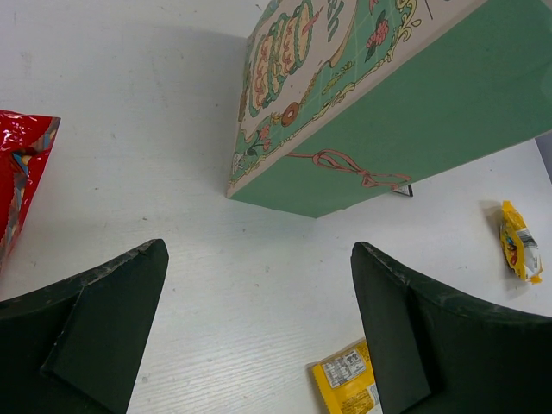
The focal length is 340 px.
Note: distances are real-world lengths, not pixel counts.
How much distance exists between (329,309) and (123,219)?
0.740 ft

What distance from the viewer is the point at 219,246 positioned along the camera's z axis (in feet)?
1.07

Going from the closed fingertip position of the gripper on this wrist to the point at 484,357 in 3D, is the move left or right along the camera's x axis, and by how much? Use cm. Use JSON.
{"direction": "right", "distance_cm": 4.1}

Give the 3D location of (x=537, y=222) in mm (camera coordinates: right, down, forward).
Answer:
(478, 23, 596)

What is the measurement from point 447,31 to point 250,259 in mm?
251

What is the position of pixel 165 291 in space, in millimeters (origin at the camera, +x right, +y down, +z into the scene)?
(-91, 71, 293)

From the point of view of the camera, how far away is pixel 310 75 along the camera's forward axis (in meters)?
0.24

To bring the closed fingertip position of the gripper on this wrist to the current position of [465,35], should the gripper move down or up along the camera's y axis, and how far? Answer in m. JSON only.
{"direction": "up", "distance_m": 0.089}

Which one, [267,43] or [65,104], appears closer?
[65,104]

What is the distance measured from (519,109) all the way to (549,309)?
529 mm

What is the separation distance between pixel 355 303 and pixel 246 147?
21.0 centimetres

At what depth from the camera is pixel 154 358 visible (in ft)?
0.91

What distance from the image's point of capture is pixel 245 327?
317mm

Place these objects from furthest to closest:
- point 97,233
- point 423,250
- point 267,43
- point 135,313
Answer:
1. point 423,250
2. point 267,43
3. point 97,233
4. point 135,313

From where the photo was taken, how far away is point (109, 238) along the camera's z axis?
0.28 m

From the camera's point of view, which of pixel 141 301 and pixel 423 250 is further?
pixel 423 250

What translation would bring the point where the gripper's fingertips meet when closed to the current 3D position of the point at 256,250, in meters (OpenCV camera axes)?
(-0.008, 0.024, 0.193)

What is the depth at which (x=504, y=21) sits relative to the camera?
0.434ft

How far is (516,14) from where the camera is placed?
0.424 ft

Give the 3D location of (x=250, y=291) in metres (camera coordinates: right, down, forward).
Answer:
(-0.018, 0.078, 0.328)

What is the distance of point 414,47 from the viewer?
0.496 ft

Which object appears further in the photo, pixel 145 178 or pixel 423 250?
pixel 423 250

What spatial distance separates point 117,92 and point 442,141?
0.28 m

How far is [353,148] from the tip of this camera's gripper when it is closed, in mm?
120

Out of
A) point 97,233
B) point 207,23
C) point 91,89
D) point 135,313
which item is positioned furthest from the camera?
point 207,23

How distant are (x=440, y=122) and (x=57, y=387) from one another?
8.30 inches

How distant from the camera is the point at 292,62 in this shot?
0.27m
